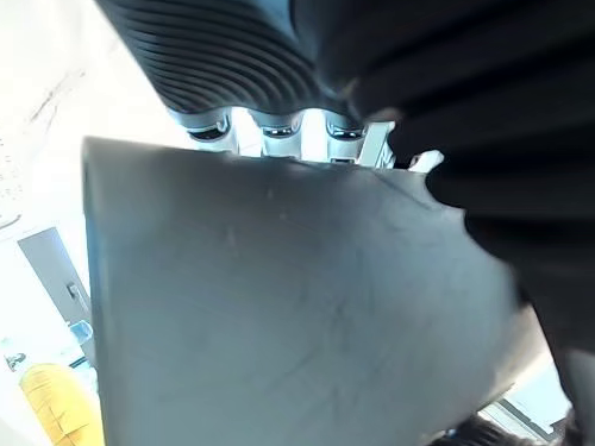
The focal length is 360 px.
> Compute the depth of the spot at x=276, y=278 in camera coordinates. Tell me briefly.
Estimated at 0.081 m.
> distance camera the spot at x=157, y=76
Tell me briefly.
About 0.081 m from the camera.
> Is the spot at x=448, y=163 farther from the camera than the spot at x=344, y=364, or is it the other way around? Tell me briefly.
Looks like the spot at x=344, y=364.
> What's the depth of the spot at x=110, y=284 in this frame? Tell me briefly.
0.073 m or so.
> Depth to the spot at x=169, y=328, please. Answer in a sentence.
It's about 0.076 m away.
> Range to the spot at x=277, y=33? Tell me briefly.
Somewhere near 0.064 m.
